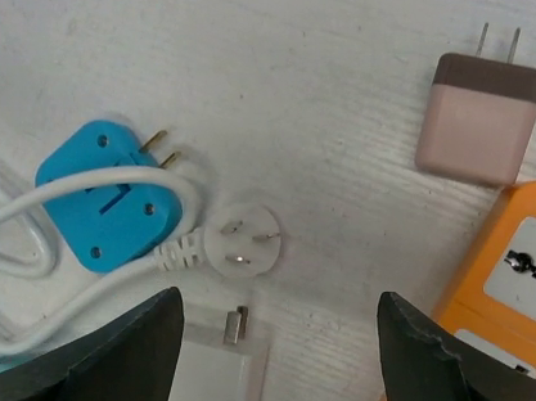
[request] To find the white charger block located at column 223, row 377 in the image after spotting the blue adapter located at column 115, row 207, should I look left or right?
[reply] Right
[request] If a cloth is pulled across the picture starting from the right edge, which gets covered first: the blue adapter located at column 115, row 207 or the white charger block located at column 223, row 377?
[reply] The white charger block
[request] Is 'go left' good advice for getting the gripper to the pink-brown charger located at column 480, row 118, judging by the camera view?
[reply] No
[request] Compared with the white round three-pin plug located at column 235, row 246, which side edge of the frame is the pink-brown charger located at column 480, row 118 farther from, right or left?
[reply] Left
